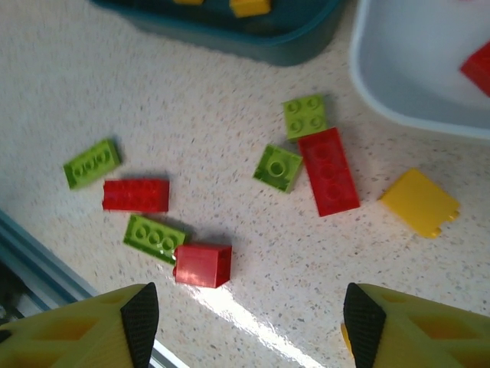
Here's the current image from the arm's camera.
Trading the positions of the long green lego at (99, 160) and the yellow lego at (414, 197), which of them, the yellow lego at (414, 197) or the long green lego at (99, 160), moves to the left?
The yellow lego.
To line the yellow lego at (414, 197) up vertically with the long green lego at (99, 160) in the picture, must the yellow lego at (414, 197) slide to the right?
No.
